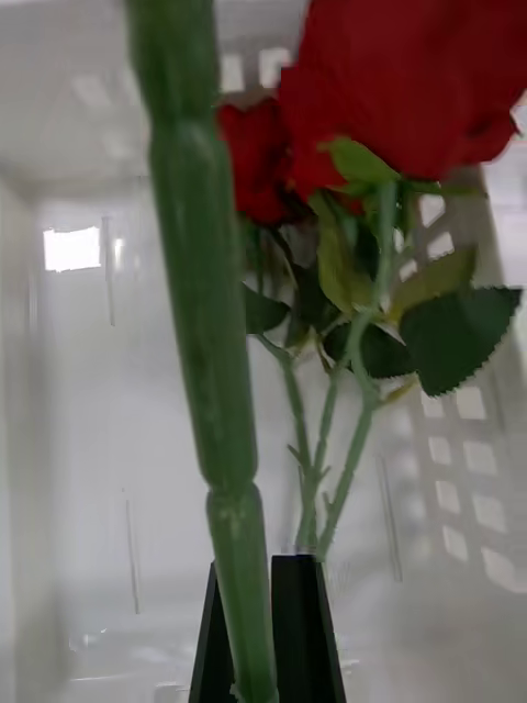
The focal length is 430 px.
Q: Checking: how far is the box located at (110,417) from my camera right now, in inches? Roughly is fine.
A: 11 in
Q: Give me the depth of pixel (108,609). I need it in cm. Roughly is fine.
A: 26 cm
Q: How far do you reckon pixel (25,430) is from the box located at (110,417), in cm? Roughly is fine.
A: 5 cm
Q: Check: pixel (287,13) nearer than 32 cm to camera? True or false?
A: true
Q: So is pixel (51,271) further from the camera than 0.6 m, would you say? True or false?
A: false
